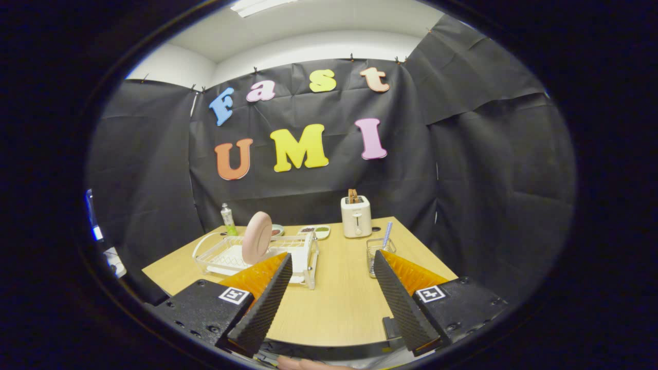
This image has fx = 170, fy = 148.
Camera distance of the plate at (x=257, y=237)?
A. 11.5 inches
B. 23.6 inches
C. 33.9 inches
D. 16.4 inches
D.
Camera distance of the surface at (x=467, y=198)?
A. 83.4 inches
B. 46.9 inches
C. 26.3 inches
C.
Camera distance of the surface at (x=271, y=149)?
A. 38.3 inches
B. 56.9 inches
A.
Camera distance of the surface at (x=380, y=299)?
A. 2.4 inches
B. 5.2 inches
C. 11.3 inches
C.
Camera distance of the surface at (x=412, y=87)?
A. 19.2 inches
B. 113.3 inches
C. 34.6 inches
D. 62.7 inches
C.
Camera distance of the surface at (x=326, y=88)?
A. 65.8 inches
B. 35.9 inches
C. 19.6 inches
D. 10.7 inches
B.
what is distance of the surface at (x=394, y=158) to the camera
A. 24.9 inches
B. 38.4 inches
B.
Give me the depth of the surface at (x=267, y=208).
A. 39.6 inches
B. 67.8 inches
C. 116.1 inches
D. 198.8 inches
A.
